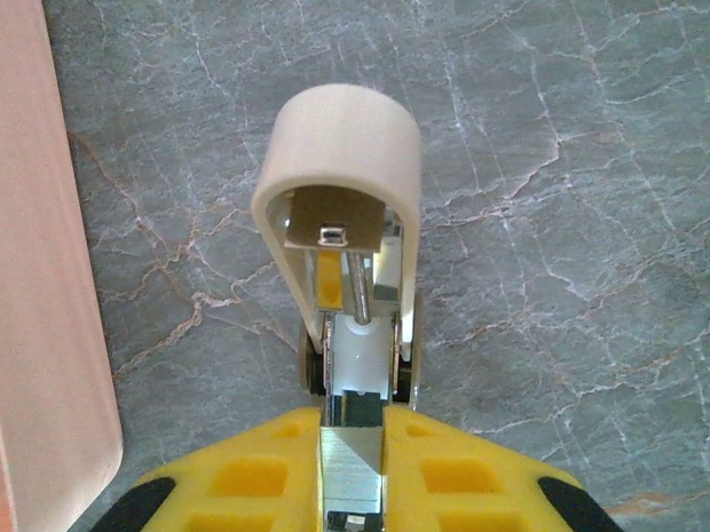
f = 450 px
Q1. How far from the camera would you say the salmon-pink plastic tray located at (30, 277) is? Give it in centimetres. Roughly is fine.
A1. Its depth is about 10 centimetres.

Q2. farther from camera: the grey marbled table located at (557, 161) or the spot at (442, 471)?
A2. The farther one is the grey marbled table located at (557, 161).

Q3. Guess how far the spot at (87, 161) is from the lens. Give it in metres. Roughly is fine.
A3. About 0.13 metres from the camera.

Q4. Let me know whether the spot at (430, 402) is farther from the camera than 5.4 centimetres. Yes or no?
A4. yes

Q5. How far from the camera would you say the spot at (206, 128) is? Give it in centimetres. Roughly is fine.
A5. 13 centimetres.

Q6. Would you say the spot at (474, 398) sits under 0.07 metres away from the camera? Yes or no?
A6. no

